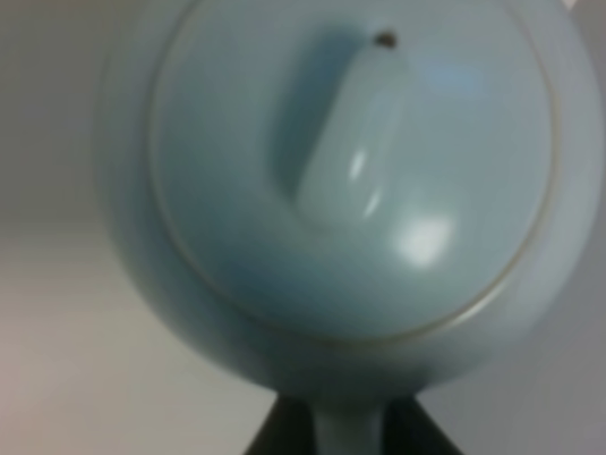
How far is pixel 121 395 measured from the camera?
0.269 metres

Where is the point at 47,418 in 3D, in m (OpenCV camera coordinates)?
(-0.092, 0.069, 0.254)

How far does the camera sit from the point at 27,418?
248 millimetres

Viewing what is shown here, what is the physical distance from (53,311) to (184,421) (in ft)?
0.350

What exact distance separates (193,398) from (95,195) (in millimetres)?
130

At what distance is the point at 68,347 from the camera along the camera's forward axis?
0.236 meters

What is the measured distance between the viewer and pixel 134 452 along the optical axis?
0.301m

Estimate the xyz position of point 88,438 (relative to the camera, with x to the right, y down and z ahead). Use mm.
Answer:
(-84, 83, 276)

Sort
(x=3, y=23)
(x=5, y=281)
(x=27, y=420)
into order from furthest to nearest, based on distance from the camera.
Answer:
(x=27, y=420) > (x=5, y=281) > (x=3, y=23)

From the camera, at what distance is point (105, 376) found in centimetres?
25.6

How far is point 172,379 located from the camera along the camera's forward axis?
28.1 centimetres

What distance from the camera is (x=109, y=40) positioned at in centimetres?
17.2

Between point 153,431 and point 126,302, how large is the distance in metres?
0.087

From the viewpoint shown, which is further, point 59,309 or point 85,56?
point 59,309

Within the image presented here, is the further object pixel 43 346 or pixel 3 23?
pixel 43 346

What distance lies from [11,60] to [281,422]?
0.364 ft

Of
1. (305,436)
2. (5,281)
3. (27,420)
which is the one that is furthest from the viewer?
(27,420)

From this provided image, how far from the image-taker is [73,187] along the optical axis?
194mm

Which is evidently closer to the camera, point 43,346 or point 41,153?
point 41,153

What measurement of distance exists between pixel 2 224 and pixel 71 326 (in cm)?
5.3

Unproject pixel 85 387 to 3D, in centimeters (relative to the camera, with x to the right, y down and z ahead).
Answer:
(-7.9, 5.8, 25.4)

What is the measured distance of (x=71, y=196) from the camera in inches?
7.69

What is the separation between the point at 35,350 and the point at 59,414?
0.040 metres
